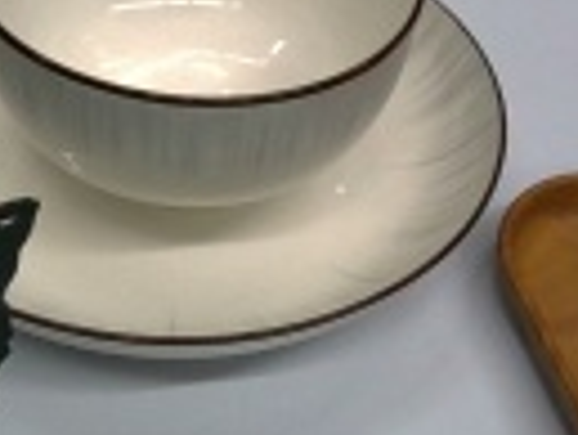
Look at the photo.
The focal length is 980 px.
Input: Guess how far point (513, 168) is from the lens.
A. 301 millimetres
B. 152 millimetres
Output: A. 301 millimetres
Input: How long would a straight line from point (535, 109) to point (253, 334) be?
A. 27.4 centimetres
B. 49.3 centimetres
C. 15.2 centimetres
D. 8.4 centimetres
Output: C. 15.2 centimetres
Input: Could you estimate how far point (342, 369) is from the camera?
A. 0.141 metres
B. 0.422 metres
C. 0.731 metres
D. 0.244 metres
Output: D. 0.244 metres
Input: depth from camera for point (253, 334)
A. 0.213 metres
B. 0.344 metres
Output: A. 0.213 metres
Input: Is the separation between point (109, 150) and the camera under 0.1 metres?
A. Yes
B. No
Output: B. No
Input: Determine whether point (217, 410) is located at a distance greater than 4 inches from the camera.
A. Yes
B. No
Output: A. Yes
